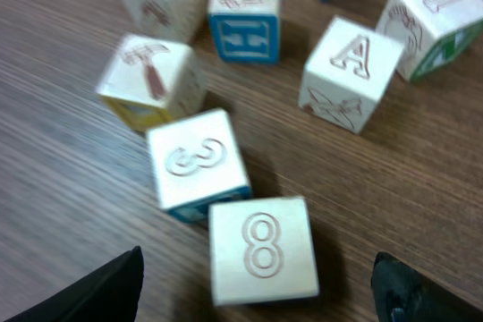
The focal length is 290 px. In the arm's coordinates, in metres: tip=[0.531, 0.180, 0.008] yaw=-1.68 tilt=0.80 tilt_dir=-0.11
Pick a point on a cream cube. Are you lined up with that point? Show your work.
Cream cube: pixel (263, 262)
Spot straight below the gripper: (256, 266)
Gap right in the image ≈ 0.002 m
Gap up in the image ≈ 0.001 m
Image right, in the arm's axes = (cos(yaw), sin(yaw)) = (cos(-1.68), sin(-1.68)) = (-0.109, -0.994)
Image up, in the arm's axes = (-sin(yaw), cos(yaw)) = (0.994, -0.109)
Move = gap right × image right + gap up × image up = 0.002 × (-0.109, -0.994) + 0.001 × (0.994, -0.109) = (0.001, -0.002) m
Goal = tip + move = (0.531, 0.180) + (0.001, -0.002) = (0.532, 0.178) m
Distance to move = √(0.001² + (-0.002)²) = 0.002 m
Lined up (within 0.02 m)? 0.002 < 0.02, so yes
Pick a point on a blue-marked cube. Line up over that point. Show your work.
Blue-marked cube: pixel (243, 19)
Spot straight below the gripper: (256, 266)
Gap right in the image ≈ -0.006 m
Gap up in the image ≈ 0.102 m
Image right, in the arm's axes = (cos(yaw), sin(yaw)) = (cos(-1.68), sin(-1.68)) = (-0.109, -0.994)
Image up, in the arm's axes = (-sin(yaw), cos(yaw)) = (0.994, -0.109)
Move = gap right × image right + gap up × image up = -0.006 × (-0.109, -0.994) + 0.102 × (0.994, -0.109) = (0.102, -0.005) m
Goal = tip + move = (0.531, 0.180) + (0.102, -0.005) = (0.633, 0.175) m
Distance to move = √(0.102² + (-0.005)²) = 0.102 m
Already lined up (within 0.02 m)? 0.102 ≥ 0.02, so no
